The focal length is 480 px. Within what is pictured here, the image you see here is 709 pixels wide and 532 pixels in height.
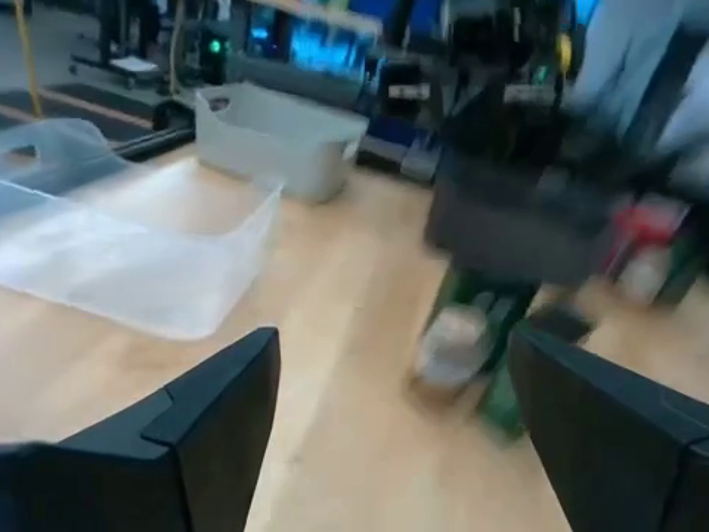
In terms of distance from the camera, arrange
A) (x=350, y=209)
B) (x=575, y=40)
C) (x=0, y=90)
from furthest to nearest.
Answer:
(x=0, y=90) → (x=350, y=209) → (x=575, y=40)

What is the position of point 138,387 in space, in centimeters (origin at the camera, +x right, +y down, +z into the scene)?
(-12.3, 6.9, 26.8)

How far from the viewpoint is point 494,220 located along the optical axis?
0.495m

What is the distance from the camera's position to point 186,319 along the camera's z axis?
1.022ft

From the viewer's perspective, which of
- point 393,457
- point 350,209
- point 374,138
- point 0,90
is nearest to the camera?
point 393,457

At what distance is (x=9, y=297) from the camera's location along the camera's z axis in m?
0.302

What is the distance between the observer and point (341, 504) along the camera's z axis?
24.0 cm

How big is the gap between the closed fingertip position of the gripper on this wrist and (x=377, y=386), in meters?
0.222

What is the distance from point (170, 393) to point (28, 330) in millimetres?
270

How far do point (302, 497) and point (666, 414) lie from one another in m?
0.208

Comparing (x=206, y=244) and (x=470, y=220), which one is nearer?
(x=206, y=244)

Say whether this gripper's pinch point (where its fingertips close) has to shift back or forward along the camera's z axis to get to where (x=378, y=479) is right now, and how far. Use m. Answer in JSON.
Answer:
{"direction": "forward", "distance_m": 0.150}

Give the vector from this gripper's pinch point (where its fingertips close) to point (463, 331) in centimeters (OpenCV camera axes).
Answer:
(6.0, 2.1, 19.3)

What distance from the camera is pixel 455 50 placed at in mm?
492

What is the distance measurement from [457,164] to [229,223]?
0.241m

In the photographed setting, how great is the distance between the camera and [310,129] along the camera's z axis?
25.85 inches

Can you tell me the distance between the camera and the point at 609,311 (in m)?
0.525

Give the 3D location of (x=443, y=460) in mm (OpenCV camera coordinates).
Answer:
(53, 115, 283)

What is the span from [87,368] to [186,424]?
247 millimetres

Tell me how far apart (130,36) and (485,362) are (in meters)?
4.022

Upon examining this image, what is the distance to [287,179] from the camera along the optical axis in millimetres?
556

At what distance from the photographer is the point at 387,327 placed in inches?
15.23

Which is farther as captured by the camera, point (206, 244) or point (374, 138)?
point (374, 138)

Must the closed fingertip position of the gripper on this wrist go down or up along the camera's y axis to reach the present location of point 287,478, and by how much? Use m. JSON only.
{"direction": "down", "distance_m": 0.089}

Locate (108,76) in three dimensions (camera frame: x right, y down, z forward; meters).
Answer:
(-1.830, -1.411, 3.508)

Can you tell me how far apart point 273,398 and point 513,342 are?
0.053m

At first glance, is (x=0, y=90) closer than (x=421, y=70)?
No
